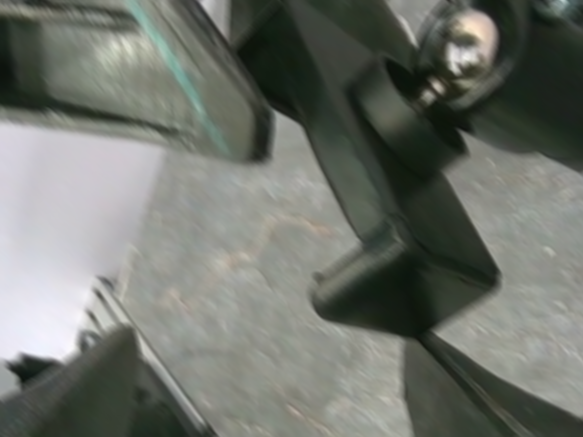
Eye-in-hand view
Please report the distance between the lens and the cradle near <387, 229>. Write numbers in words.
Eleven centimetres
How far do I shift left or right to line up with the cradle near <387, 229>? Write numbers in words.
Right by two centimetres
